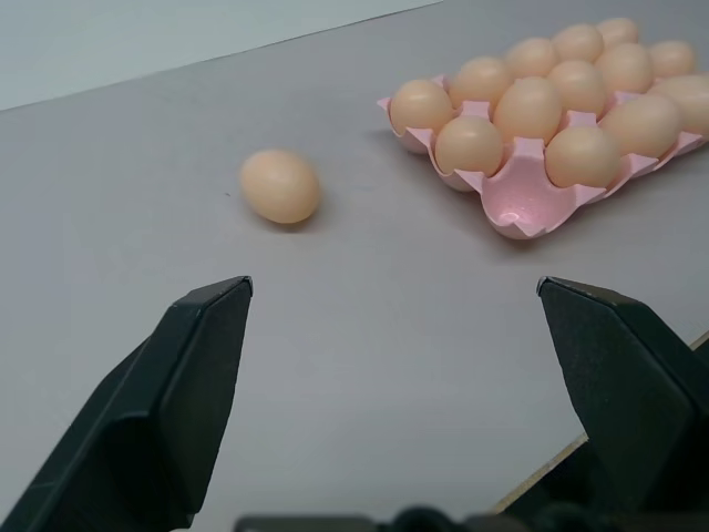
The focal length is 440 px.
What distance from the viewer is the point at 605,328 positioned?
7.8 centimetres

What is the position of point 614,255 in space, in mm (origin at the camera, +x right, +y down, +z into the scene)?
(142, -8, 237)

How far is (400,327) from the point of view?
0.671ft

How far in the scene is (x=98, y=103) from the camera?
31.0cm

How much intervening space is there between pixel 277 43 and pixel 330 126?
0.425 ft

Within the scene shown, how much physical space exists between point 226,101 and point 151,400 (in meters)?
0.30

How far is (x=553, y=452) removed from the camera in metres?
0.17

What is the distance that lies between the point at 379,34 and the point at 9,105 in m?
0.30

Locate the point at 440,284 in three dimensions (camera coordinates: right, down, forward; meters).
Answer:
(0.043, 0.008, 0.221)

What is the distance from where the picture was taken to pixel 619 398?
0.238ft

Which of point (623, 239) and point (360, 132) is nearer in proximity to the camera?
point (623, 239)

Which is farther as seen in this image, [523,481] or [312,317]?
[312,317]

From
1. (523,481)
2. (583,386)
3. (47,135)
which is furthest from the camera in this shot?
(47,135)

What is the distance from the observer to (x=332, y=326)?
20.4cm

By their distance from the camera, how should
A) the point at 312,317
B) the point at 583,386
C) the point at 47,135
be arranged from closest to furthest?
the point at 583,386, the point at 312,317, the point at 47,135

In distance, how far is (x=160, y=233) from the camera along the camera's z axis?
0.24 meters

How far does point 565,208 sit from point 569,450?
124mm

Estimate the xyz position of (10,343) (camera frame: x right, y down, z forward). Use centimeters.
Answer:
(-15.5, 3.3, 19.3)

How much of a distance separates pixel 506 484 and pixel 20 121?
36.4 centimetres

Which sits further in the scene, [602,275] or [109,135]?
[109,135]

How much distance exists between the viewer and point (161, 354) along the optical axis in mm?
67

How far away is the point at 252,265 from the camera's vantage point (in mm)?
225

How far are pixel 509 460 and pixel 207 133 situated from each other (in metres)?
0.26
